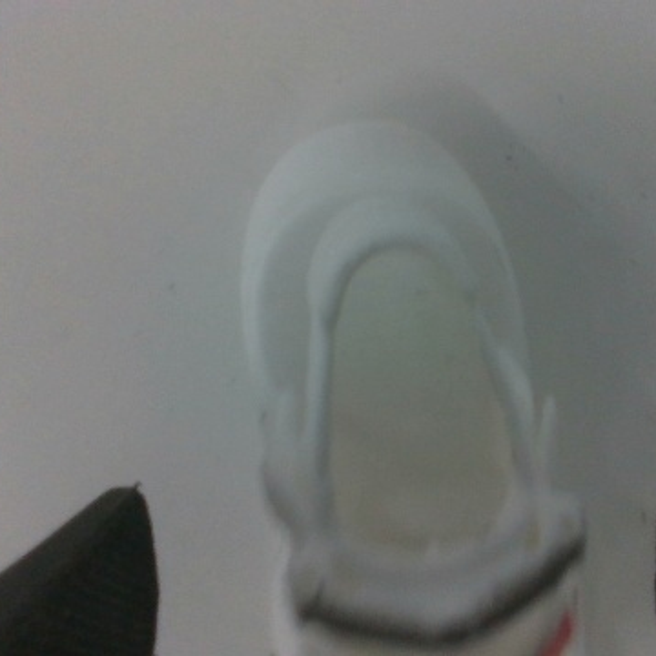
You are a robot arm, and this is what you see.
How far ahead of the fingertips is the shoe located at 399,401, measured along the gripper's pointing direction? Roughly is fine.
About 0.05 m
